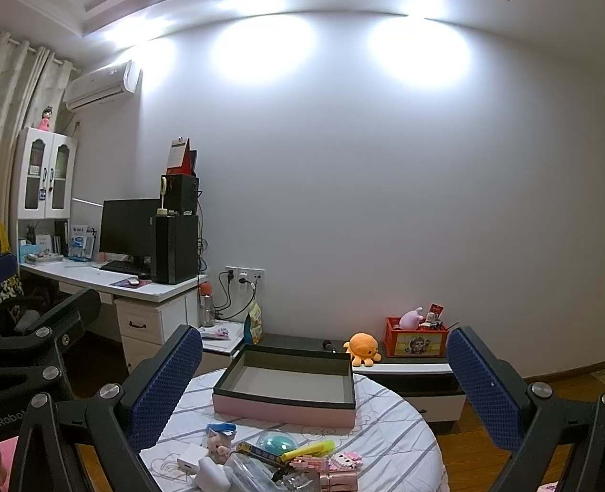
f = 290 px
### In this image, which is closer: the striped table seen at (391,453) or the surface at (145,96)? Answer in a sentence.
The striped table seen at (391,453) is closest.

### distance camera the surface at (521,38)
Report lengths in feet. Answer in a sentence.
Its depth is about 4.3 feet.

### how far between the surface at (552,282) and the surface at (502,117)
Report lengths in feet. Answer in a sentence.
I'd say 3.9 feet.

### Of the surface at (221,460) and the surface at (502,117), which one is farther from the camera? Answer in a sentence.
The surface at (502,117) is more distant.

